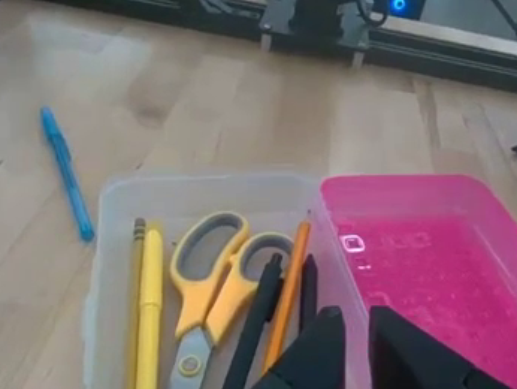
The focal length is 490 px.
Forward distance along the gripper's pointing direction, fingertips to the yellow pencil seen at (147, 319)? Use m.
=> 0.12 m
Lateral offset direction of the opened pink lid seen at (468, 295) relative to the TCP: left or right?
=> right
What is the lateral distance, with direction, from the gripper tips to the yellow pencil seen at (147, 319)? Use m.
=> left by 0.10 m
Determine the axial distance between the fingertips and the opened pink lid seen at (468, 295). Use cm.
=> 20 cm
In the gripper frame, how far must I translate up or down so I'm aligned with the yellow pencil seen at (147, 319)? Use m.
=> down by 0.07 m
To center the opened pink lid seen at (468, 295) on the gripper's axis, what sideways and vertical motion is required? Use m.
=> right by 0.09 m; down by 0.09 m
